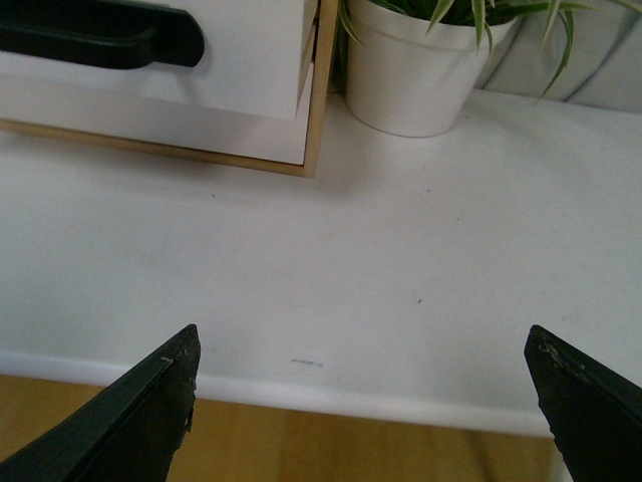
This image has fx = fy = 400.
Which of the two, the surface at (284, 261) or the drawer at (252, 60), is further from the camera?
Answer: the surface at (284, 261)
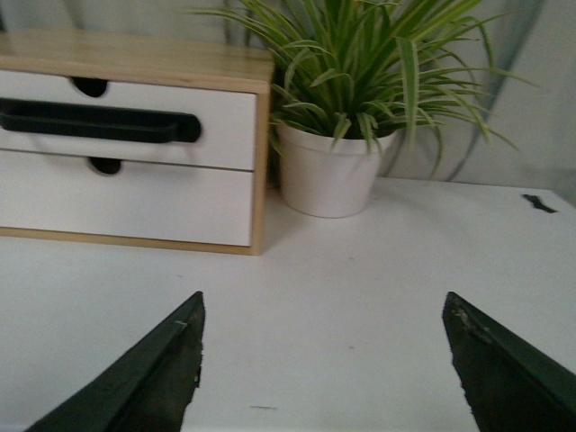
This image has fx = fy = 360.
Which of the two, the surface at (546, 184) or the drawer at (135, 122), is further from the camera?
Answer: the surface at (546, 184)
